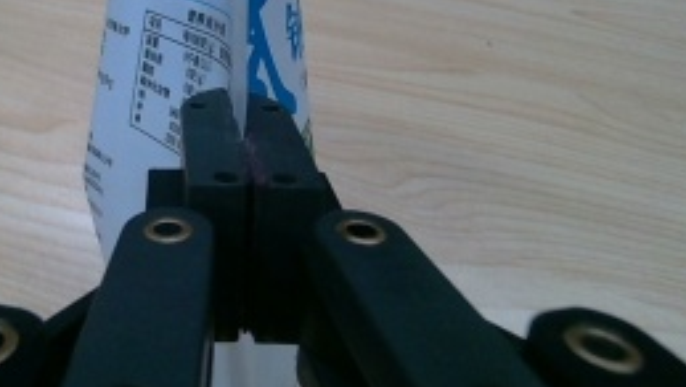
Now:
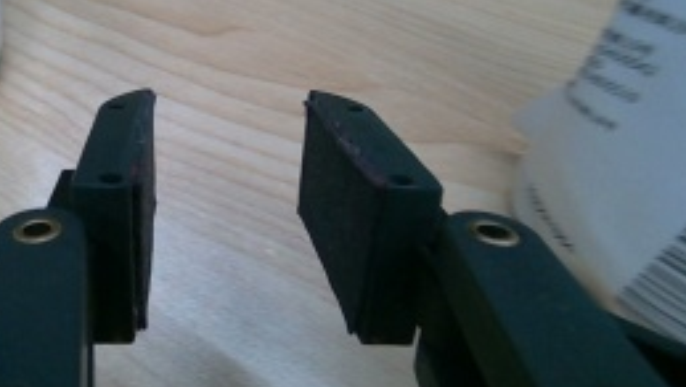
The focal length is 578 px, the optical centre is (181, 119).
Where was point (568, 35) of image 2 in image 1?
[338, 77]
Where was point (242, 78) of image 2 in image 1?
[61, 165]
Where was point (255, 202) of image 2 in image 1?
[52, 269]
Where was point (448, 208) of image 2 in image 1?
hidden
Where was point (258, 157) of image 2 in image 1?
[61, 232]
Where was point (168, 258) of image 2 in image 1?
out of view
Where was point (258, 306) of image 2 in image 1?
hidden
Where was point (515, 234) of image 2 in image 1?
on the gripper
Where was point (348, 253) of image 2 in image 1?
on the gripper
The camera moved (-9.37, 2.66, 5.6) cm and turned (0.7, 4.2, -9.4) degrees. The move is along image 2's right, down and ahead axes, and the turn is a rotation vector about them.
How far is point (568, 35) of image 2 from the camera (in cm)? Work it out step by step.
Same point in image 1: (338, 77)
Lens distortion: small
Without the rotation = (338, 77) rotated by (-0.7, -4.2, 9.4) degrees = (297, 107)
Parallax in x = 297 - 568 = -271 px
Pixels from centre = 297 - 181 = 116 px
Depth = (focal length · move right - pixels from centre · move ahead) / parallax = (578 · (-9.37) - 116 · 5.6) / (-271) = (-5415.86 - 649.6) / (-271) = -6065.46 / (-271) = 22.4 cm
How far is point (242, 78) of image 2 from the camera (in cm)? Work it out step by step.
Same point in image 1: (61, 165)
Lens distortion: small
Without the rotation = (61, 165) rotated by (-0.7, -4.2, 9.4) degrees = (9, 149)
Parallax in x = 9 - 242 = -233 px
Pixels from centre = 9 - 181 = -172 px
Depth = (focal length · move right - pixels from centre · move ahead) / parallax = (578 · (-9.37) - (-172) · 5.6) / (-233) = (-5415.86 - (-963.2)) / (-233) = -4452.66 / (-233) = 19.1 cm
